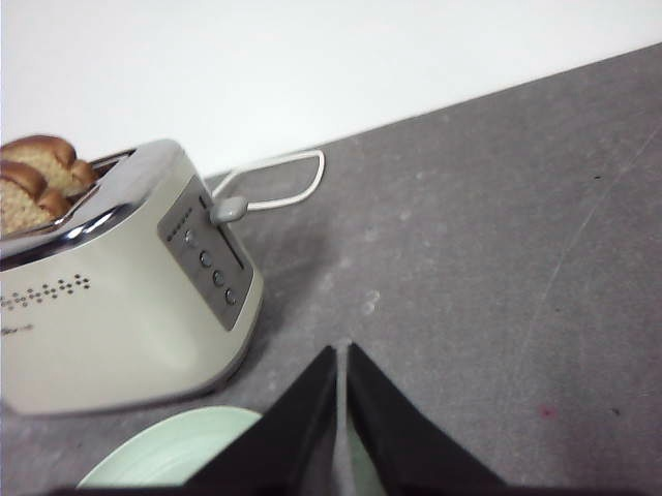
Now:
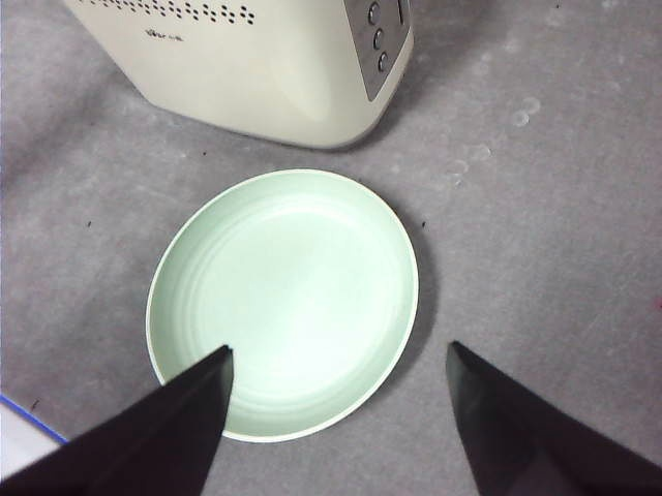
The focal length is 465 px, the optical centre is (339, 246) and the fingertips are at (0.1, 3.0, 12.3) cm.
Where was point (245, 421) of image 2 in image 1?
out of view
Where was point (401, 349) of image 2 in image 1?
out of view
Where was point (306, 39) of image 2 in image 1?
[143, 287]
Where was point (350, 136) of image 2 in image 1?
[219, 369]
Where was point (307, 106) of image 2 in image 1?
[172, 357]
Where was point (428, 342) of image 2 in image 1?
out of view
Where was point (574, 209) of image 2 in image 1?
[436, 359]
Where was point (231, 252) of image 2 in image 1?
out of view
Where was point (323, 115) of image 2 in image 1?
[190, 360]
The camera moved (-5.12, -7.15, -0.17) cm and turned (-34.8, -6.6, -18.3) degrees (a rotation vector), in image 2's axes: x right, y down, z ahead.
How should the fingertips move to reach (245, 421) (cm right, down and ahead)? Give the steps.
Same point in image 1: out of view, so can't triangulate
Estimated depth ≈ 30.3 cm
Right of the camera = (x - centre x) × depth / focal length = (245 - 339) × 30.3 / 465 = -6.1 cm
Down from the camera = (y - centre y) × depth / focal length = (421 - 246) × 30.3 / 465 = 11.4 cm
Offset = (right, down, depth) - fingertips = (-6.1, 11.4, 30.3) - (0.1, 3.0, 12.3) = (-6.2, 8.4, 18.0) cm
Between the fingers? no
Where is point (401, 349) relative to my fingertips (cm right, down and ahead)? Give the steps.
Same point in image 1: out of view, so can't triangulate
Estimated depth ≈ 28.9 cm
Right of the camera = (x - centre x) × depth / focal length = (401 - 339) × 28.9 / 465 = 3.9 cm
Down from the camera = (y - centre y) × depth / focal length = (349 - 246) × 28.9 / 465 = 6.4 cm
Offset = (right, down, depth) - fingertips = (3.9, 6.4, 28.9) - (0.1, 3.0, 12.3) = (3.8, 3.4, 16.6) cm
Between the fingers? no
